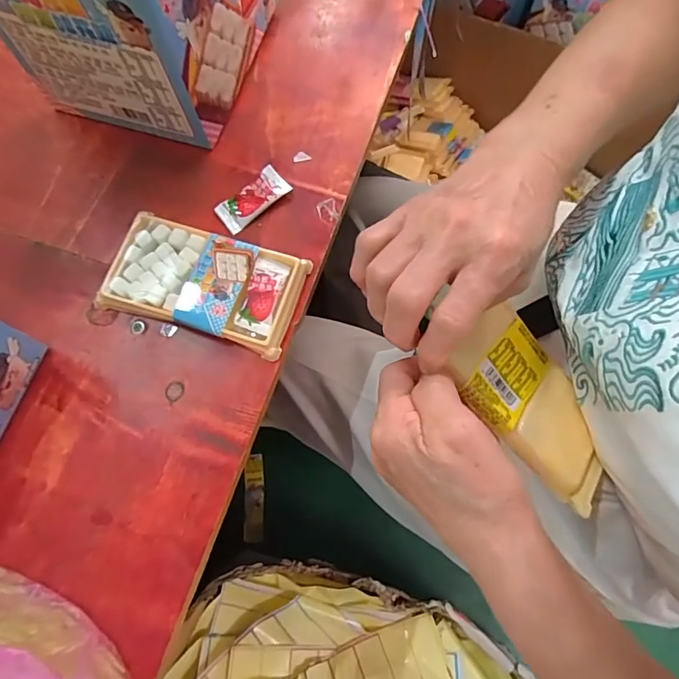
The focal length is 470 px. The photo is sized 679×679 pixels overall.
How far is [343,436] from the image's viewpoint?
1.455 feet

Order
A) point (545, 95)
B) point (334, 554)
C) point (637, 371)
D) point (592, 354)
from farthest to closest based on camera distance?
1. point (334, 554)
2. point (545, 95)
3. point (592, 354)
4. point (637, 371)

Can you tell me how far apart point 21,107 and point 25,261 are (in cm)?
14.6

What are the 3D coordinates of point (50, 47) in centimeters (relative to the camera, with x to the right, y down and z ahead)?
(-19.7, -19.9, 31.8)

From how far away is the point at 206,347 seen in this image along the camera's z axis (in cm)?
33.1

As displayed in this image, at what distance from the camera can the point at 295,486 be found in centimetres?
98.4

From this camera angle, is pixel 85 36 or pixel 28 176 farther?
pixel 28 176

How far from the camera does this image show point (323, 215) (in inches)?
14.27

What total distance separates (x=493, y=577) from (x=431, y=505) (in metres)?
0.040

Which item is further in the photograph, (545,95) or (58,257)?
(58,257)

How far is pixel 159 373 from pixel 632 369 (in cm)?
27.9

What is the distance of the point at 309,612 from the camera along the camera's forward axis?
686 mm

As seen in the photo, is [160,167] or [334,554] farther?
[334,554]

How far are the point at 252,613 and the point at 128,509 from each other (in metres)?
0.518

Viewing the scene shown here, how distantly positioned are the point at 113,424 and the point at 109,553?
3.10 inches

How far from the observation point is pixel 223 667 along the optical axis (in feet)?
2.156

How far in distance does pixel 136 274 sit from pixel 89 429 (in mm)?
111

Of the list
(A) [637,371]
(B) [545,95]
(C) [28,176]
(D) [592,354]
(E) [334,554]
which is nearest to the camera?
(A) [637,371]

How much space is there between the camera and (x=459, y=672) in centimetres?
68.4

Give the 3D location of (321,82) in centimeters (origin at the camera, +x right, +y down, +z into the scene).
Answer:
(-1.5, -22.1, 40.2)

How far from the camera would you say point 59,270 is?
1.134 feet

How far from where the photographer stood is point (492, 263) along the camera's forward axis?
0.707 ft

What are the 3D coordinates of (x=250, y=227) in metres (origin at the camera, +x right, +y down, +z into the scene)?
(-0.068, -0.086, 0.357)
